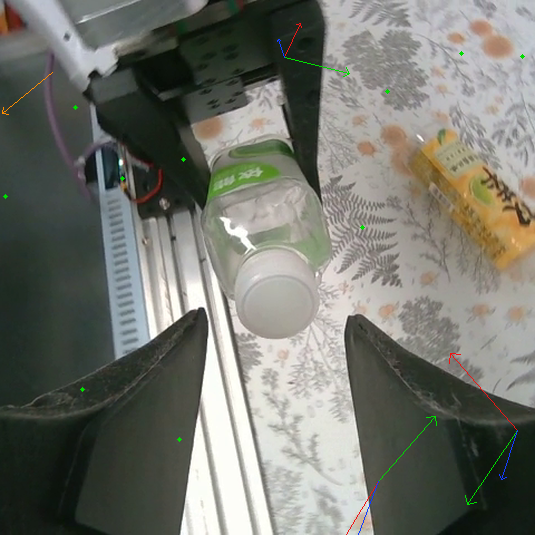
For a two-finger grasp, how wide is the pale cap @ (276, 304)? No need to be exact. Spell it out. Three centimetres.
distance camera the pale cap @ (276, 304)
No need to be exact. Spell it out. Sixteen centimetres.
